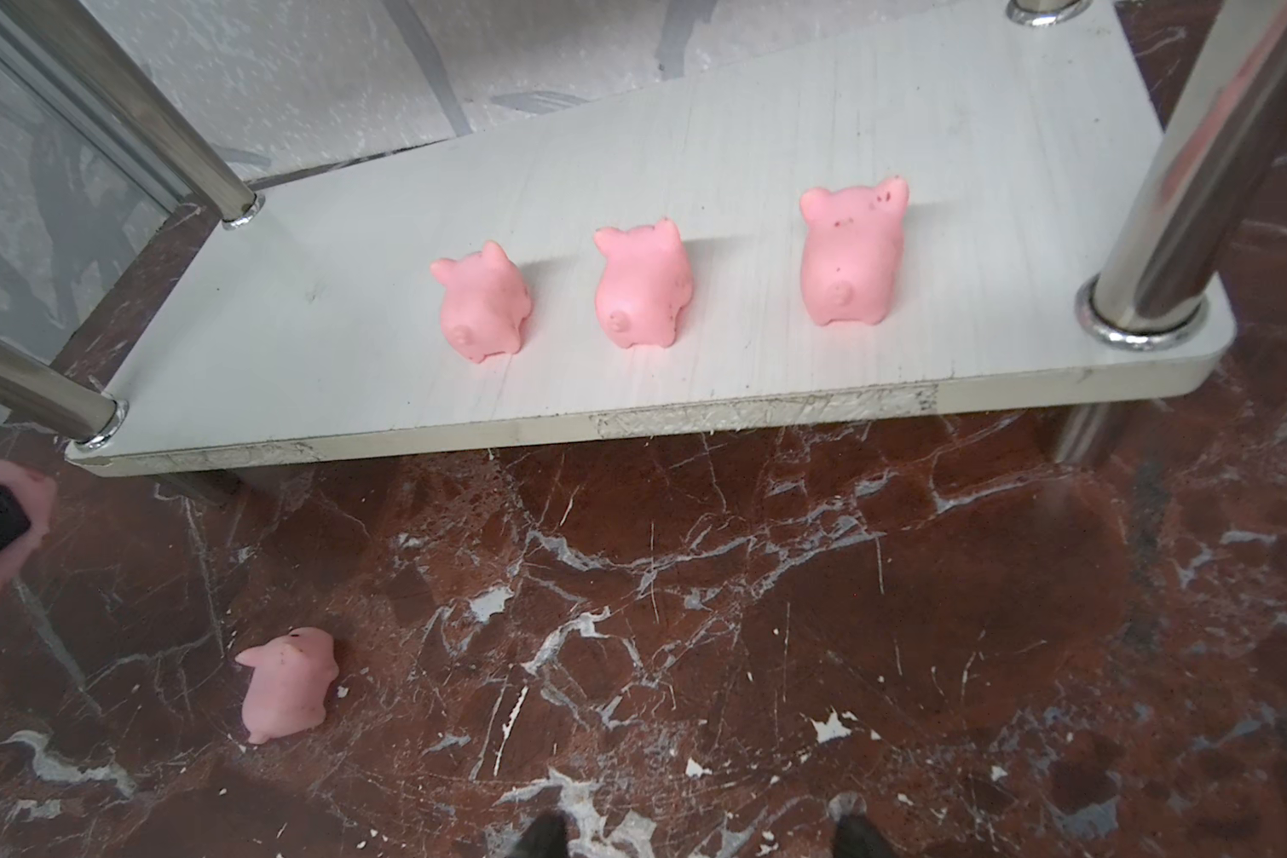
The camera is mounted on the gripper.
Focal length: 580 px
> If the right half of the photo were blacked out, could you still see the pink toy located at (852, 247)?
No.
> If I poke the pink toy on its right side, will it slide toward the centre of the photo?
Yes.
